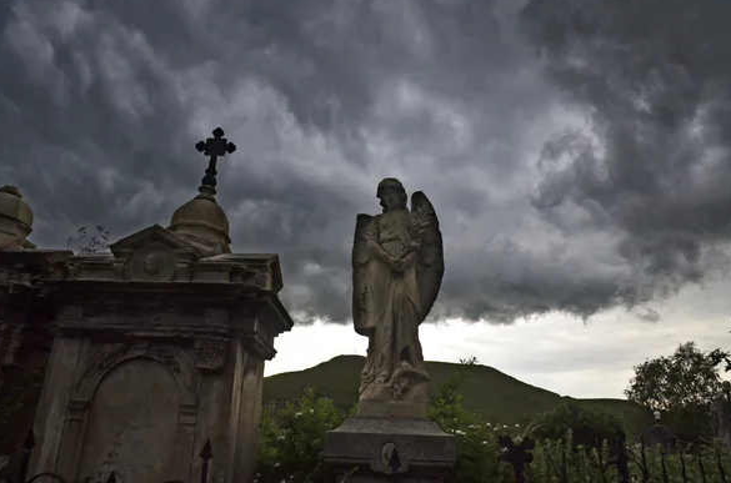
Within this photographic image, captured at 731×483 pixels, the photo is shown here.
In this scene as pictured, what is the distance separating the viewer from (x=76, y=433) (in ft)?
23.7

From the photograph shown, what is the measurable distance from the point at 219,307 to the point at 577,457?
17.8ft

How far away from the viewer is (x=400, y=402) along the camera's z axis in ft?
18.5

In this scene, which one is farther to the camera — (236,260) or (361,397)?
(236,260)

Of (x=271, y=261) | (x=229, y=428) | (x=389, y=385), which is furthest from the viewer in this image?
(x=271, y=261)

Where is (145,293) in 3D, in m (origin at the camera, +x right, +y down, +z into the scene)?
(-3.10, 0.74, 7.68)

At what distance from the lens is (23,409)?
8.14m

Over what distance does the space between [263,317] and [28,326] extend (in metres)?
3.68

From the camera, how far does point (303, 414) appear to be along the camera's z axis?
28.6 feet

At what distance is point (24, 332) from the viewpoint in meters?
8.34

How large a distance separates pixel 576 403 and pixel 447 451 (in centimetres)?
3512

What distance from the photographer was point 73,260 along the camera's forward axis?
8119 millimetres

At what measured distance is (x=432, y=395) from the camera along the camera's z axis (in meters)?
9.77

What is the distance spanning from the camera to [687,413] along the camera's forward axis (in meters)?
35.4

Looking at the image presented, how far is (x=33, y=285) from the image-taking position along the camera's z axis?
835cm

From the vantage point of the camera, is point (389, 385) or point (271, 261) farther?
point (271, 261)

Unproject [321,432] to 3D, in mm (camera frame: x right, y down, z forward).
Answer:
(-679, 2972, 8449)

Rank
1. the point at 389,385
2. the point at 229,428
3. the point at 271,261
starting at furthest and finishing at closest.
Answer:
the point at 271,261
the point at 229,428
the point at 389,385

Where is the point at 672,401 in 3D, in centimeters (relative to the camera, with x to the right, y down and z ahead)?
(2141, 1114, 3772)

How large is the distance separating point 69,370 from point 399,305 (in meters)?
4.86

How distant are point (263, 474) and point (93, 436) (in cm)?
239

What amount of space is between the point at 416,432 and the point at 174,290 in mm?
4141

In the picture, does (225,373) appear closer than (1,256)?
Yes
